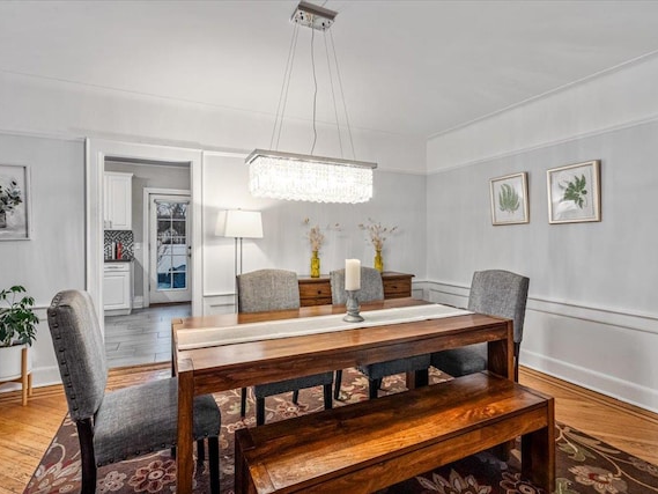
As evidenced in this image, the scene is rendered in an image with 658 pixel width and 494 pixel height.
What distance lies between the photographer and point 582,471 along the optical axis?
1964mm

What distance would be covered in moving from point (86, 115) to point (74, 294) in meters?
2.21

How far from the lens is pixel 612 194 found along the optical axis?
9.52ft

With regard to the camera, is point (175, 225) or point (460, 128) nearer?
point (460, 128)

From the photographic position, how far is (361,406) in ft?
5.90

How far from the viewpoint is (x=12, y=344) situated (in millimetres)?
2777

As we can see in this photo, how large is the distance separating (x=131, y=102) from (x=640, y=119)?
417cm

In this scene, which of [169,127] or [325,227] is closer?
[169,127]

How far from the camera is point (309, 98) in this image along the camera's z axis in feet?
11.2

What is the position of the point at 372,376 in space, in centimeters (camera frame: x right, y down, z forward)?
(29, 85, 240)

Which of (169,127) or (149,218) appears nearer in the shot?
(169,127)

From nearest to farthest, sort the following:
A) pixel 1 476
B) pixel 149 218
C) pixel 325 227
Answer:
pixel 1 476, pixel 325 227, pixel 149 218

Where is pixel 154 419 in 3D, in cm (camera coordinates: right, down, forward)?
(-75, 74, 157)

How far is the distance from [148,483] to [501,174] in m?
3.89

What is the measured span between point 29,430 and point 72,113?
2.48 m

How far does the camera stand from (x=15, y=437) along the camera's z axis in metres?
2.30

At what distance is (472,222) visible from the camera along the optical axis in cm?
416

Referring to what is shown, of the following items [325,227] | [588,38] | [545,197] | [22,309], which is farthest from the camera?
[325,227]

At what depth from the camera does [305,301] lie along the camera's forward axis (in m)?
3.62

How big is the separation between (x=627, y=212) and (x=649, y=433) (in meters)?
1.55

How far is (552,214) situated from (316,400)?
104 inches

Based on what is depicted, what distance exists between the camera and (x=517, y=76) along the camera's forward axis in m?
2.96

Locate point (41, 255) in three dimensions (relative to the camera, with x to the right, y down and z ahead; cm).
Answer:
(-244, 7, 307)
